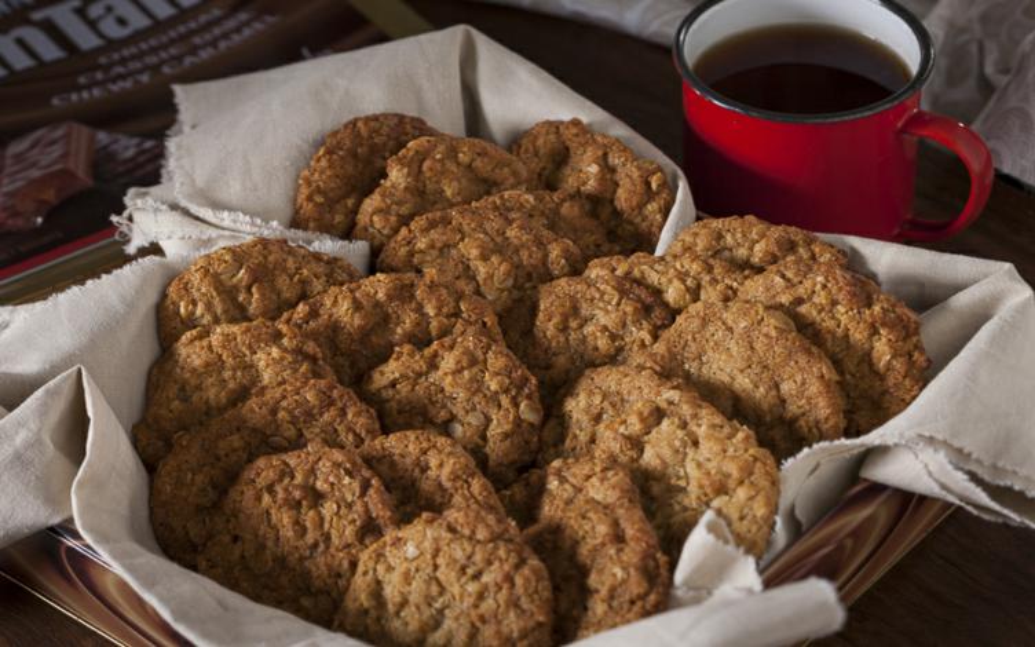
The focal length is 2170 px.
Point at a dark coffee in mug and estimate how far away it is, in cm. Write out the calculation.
Position in the image: (801, 69)
Opposite edges: (694, 66), (911, 75)
Apparent size = sqrt((911 - 694)^2 + (75 - 66)^2) = 217 px
True size: about 7.9 cm
Depth = focal length * true size / apparent size = 2170 * 7.9 / 217 = 79.0 cm
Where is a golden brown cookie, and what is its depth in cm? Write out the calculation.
Position in the image: (240, 446)
Opposite edges: (152, 515), (347, 388)
Apparent size = sqrt((347 - 152)^2 + (515 - 388)^2) = 233 px
True size: about 7.2 cm
Depth = focal length * true size / apparent size = 2170 * 7.2 / 233 = 67.1 cm
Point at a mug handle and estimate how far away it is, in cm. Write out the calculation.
Position in the image: (969, 160)
Opposite edges: (947, 237), (954, 120)
Apparent size = sqrt((954 - 947)^2 + (237 - 120)^2) = 117 px
True size: about 4.1 cm
Depth = focal length * true size / apparent size = 2170 * 4.1 / 117 = 76.0 cm
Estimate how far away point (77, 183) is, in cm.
89.2
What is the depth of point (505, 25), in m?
0.956
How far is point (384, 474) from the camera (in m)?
0.656
